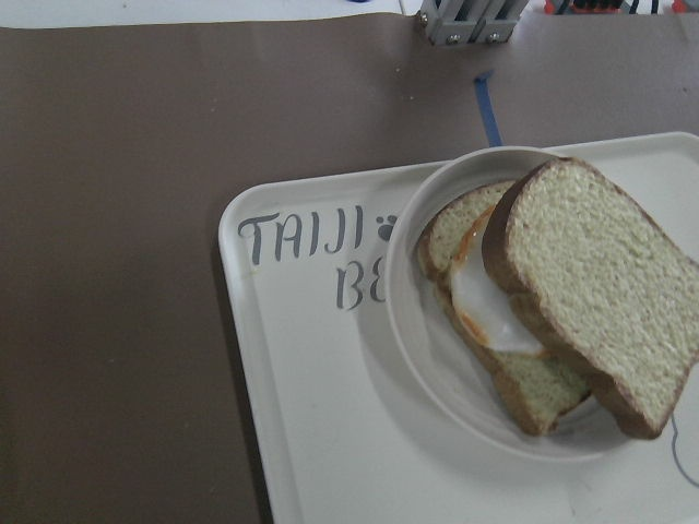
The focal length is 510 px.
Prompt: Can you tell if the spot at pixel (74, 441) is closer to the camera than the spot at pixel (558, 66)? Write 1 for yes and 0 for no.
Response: 1

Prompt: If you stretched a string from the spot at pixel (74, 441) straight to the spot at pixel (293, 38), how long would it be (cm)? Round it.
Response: 29cm

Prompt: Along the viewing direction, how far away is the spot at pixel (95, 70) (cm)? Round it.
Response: 33cm

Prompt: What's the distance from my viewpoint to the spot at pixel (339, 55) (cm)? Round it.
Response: 37cm

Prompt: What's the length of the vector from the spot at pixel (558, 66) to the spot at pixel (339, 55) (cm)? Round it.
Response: 18cm

